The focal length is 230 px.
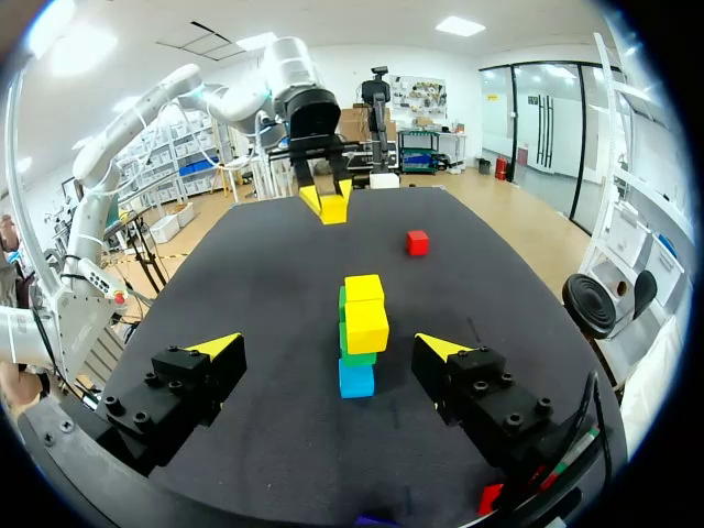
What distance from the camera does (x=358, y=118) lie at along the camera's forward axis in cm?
333.8

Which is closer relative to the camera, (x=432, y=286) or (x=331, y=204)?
(x=331, y=204)

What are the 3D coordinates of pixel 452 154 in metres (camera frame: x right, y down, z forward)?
(2.264, -1.988, 3.843)

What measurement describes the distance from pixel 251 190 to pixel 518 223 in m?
3.797

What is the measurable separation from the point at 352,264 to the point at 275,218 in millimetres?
279

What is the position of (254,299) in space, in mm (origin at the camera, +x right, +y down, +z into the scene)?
(-119, 64, 320)

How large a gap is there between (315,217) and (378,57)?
4292 mm

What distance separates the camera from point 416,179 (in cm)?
335.8

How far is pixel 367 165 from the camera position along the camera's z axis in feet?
11.297

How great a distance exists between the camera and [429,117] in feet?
11.893

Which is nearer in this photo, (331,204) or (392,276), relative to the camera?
(331,204)

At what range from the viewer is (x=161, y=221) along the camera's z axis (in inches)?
95.77

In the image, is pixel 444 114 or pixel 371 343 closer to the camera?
pixel 371 343

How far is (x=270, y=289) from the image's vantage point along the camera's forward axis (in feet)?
1.102

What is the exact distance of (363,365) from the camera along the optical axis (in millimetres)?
190

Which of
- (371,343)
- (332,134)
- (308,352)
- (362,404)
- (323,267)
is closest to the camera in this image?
(371,343)

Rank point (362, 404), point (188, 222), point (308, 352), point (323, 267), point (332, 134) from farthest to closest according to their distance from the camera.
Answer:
point (188, 222), point (323, 267), point (332, 134), point (308, 352), point (362, 404)

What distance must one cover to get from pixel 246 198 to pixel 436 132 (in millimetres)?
3427

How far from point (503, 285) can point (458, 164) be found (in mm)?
4346

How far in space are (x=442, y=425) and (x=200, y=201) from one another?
433.4 centimetres

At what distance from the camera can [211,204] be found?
3291 millimetres

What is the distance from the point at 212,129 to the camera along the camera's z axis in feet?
10.482

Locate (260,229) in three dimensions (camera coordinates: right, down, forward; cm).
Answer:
(-17.8, -6.2, 51.8)
